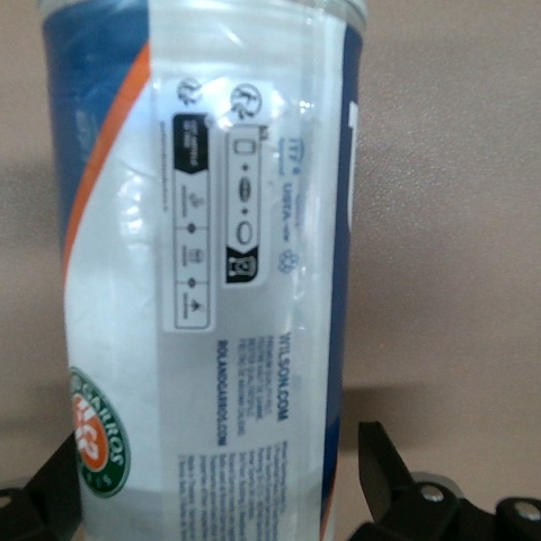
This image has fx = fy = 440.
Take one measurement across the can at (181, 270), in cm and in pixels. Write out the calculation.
Actual span: about 6.2 cm
Edges: (63, 270), (346, 270)
Apparent span = 346 - 63 = 283 px
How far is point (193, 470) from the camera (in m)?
0.09
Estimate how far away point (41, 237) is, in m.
0.15
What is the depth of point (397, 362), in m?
0.16
